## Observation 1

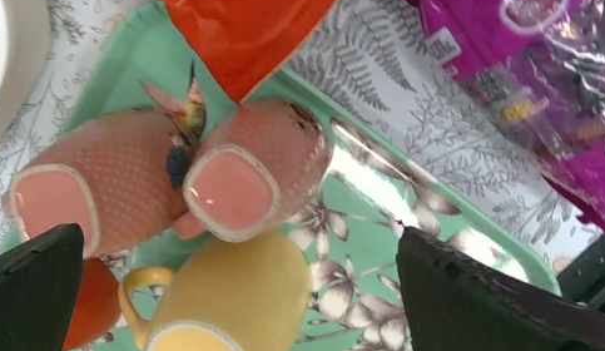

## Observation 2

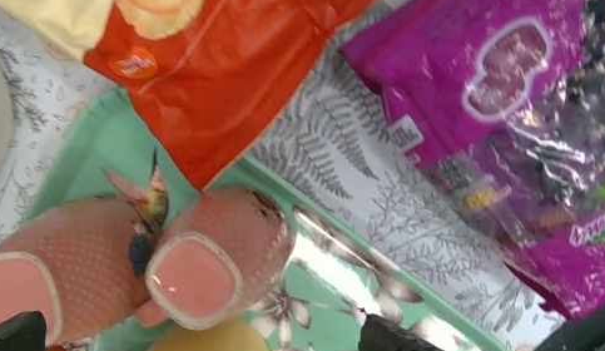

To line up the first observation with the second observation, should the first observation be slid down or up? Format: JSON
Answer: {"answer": "down"}
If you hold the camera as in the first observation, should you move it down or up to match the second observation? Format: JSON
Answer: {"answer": "up"}
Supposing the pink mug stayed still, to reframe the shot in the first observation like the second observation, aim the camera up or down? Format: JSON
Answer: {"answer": "up"}
